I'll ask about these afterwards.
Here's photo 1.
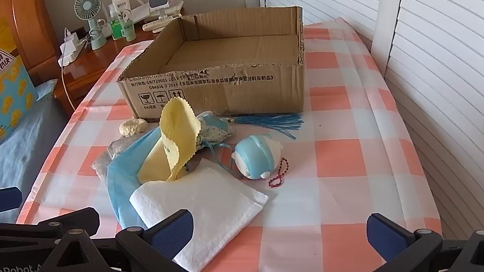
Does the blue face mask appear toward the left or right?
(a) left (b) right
(a) left
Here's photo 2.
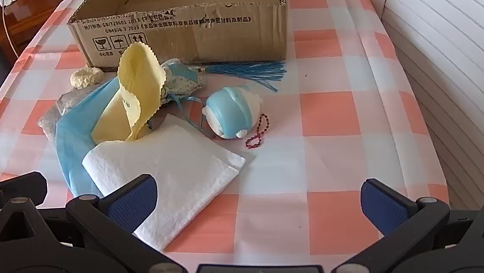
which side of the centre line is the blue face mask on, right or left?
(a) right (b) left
(b) left
